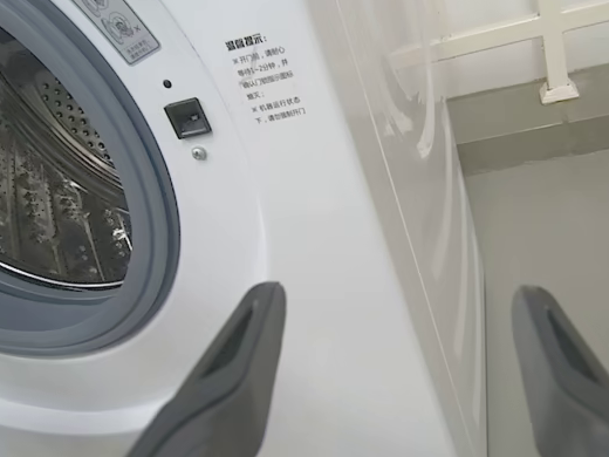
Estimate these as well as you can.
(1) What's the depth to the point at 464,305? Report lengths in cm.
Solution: 56.1 cm.
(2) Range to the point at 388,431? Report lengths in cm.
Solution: 43.1 cm.
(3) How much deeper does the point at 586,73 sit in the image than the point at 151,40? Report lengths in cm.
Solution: 76.6 cm.
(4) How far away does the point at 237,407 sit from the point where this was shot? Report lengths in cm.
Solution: 8.0 cm.
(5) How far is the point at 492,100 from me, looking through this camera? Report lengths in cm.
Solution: 111.8 cm.
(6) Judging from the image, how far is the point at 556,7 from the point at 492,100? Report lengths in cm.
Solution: 21.7 cm.
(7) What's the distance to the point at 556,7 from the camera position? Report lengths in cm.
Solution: 96.5 cm.
